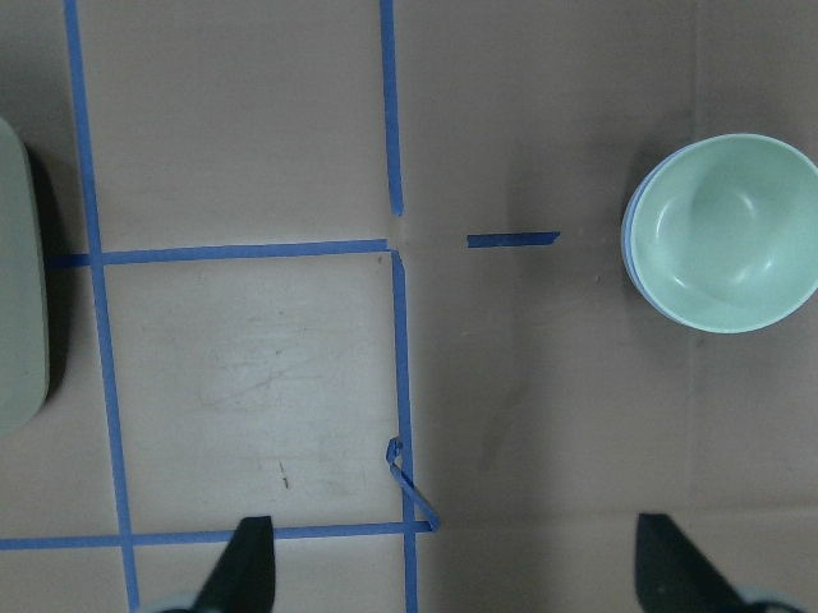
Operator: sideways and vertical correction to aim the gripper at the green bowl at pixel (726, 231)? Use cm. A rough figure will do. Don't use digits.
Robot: Twenty-three centimetres right; nine centimetres up.
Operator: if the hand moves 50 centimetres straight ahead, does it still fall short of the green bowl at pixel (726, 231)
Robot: No.
